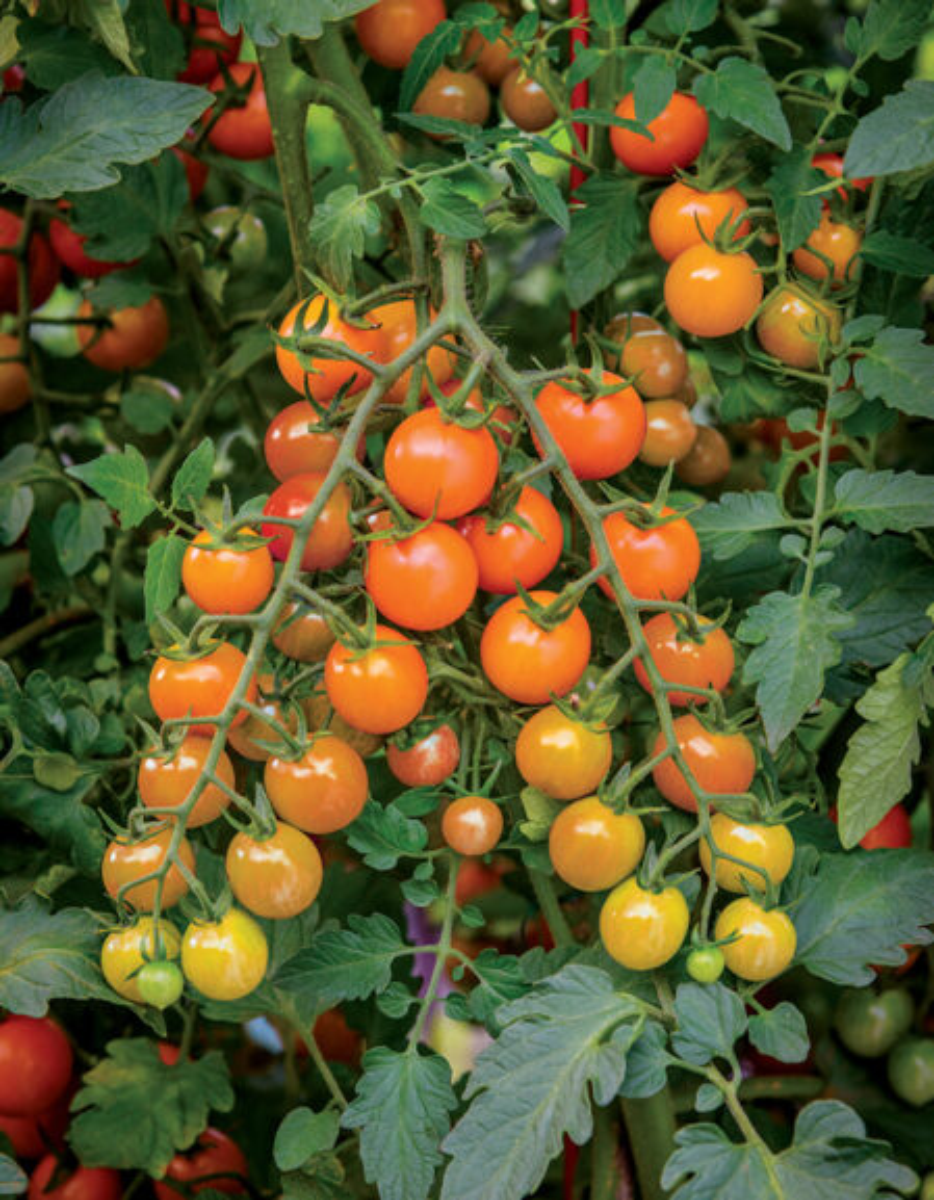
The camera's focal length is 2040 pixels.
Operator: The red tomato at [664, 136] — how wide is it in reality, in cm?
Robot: roughly 3 cm
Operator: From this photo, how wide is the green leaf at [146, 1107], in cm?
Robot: roughly 4 cm
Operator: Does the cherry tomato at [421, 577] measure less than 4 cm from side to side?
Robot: yep
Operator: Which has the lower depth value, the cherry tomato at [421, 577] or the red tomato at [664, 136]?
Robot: the cherry tomato
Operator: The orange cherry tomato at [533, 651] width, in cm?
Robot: roughly 3 cm
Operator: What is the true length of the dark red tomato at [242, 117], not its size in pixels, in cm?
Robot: roughly 3 cm
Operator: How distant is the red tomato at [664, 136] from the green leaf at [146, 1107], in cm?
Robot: roughly 32 cm
